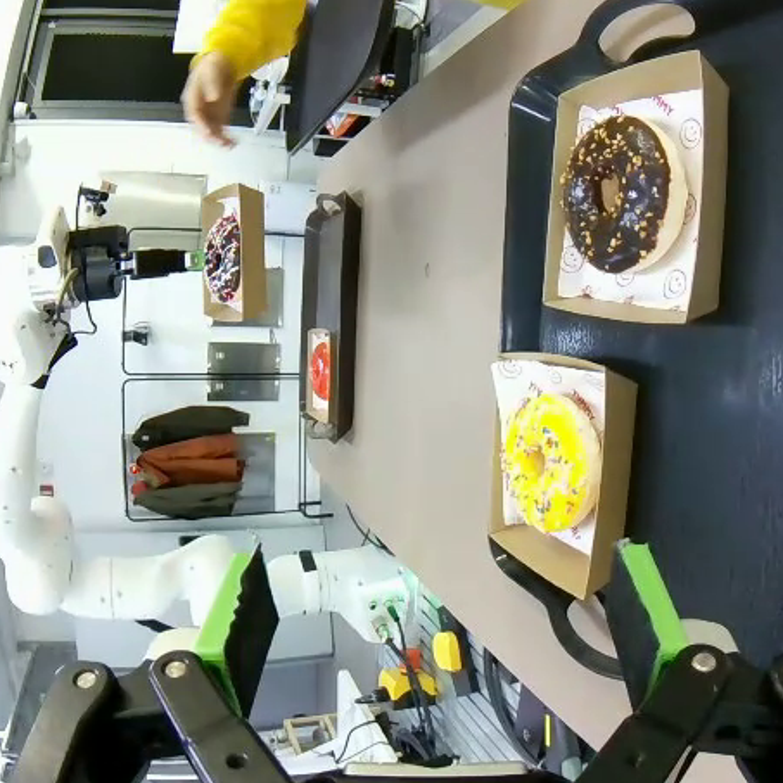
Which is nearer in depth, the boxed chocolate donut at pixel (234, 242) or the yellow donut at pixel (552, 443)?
I'd say the yellow donut.
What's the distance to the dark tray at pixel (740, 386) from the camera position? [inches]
11.7 in, roughly.
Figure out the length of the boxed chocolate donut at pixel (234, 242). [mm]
Probably 141 mm.
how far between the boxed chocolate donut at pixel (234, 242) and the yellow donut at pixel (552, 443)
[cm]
Roughly 39.8 cm in a straight line.
